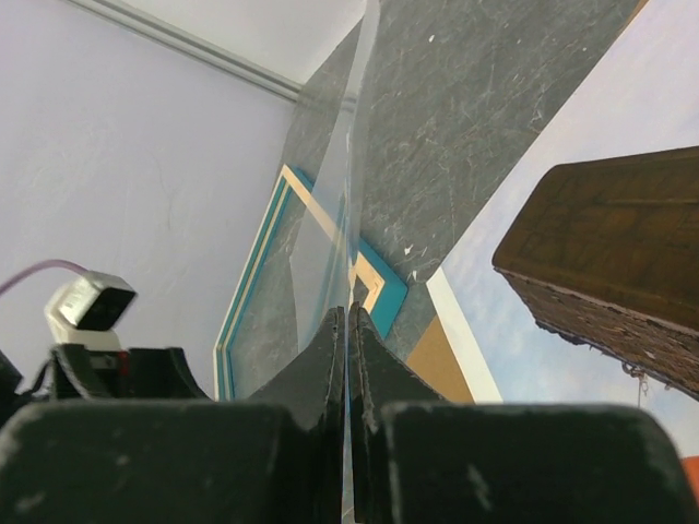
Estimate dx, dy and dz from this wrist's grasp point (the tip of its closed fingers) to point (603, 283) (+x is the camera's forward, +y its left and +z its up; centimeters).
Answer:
(4.0, -10.4, 0.9)

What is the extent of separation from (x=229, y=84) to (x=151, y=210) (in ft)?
0.91

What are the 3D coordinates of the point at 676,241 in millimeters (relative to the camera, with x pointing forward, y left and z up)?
(168, -118, 7)

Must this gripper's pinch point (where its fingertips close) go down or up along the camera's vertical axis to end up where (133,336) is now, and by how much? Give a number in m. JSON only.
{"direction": "down", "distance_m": 0.108}

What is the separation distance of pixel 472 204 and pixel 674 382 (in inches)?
6.35

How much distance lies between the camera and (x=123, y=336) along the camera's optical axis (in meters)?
0.79

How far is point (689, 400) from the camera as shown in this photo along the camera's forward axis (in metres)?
0.15

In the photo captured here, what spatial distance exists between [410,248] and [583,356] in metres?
0.17

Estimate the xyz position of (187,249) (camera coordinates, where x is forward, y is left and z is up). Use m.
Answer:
(0.832, 0.285, 0.022)

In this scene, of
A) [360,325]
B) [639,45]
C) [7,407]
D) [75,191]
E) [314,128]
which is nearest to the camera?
[360,325]

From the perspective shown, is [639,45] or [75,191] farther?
[75,191]

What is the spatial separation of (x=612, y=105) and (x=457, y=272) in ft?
0.38

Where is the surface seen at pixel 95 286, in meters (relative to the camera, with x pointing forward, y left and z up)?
(0.361, 0.194, -0.019)

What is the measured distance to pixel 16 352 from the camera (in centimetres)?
72.2

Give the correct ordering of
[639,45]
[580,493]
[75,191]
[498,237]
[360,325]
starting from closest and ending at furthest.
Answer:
[580,493]
[360,325]
[639,45]
[498,237]
[75,191]

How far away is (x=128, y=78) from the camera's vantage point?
0.81 meters

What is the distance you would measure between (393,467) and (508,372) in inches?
8.13

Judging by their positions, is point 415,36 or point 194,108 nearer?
point 415,36

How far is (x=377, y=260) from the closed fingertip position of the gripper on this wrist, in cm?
21.7

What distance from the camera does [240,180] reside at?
0.88 meters

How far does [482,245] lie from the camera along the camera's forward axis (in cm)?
26.3

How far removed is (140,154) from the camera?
2.652ft

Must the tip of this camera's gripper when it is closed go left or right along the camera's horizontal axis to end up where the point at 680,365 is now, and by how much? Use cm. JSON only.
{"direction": "right", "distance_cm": 11.1}

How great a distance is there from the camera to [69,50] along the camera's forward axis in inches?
30.39

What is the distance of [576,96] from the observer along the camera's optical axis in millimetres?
231

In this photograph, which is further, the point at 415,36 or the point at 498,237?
the point at 415,36

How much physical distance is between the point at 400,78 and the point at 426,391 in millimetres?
428
